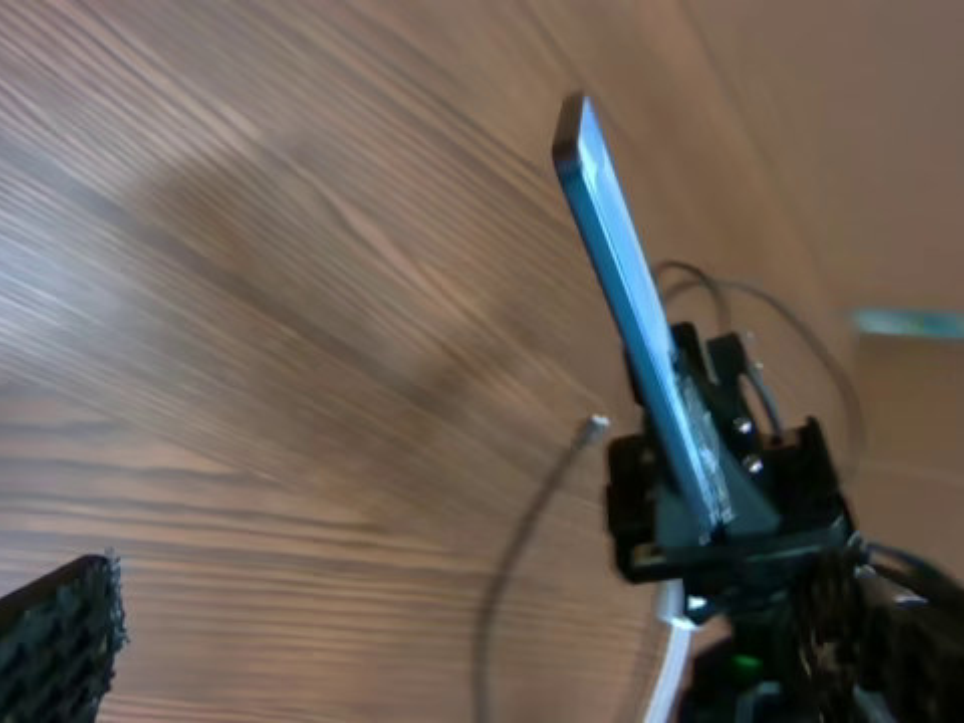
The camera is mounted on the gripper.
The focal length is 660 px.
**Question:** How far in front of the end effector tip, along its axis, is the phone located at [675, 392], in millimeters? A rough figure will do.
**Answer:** 137

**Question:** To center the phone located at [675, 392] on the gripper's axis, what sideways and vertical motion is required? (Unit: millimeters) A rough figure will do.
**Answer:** 85 right, 41 down

